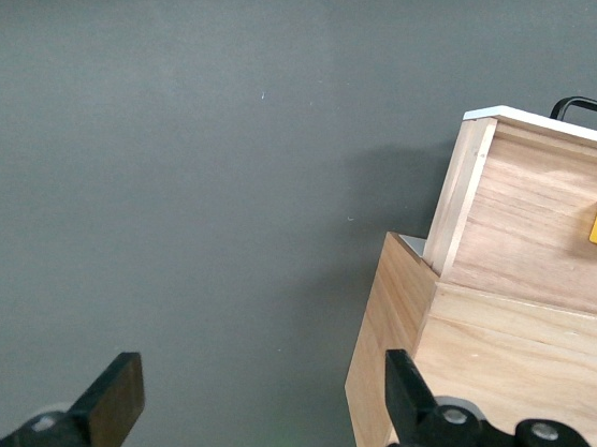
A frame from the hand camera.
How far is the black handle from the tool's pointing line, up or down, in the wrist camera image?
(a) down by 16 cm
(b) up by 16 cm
b
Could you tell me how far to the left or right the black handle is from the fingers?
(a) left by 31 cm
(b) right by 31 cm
b
